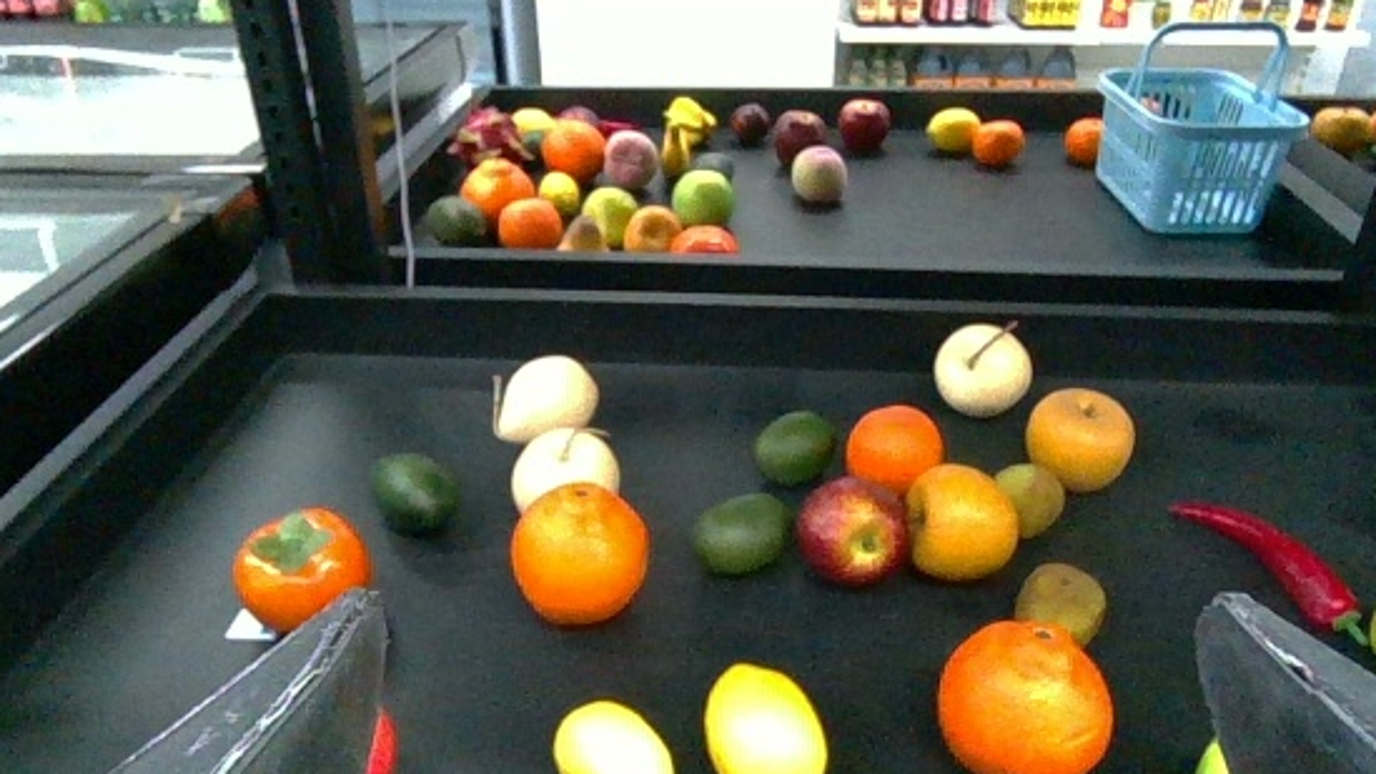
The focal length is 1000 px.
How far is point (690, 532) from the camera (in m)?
0.820
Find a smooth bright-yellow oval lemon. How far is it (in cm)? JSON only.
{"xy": [763, 732], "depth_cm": 58.0}
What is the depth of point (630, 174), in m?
1.556
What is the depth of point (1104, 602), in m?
0.686
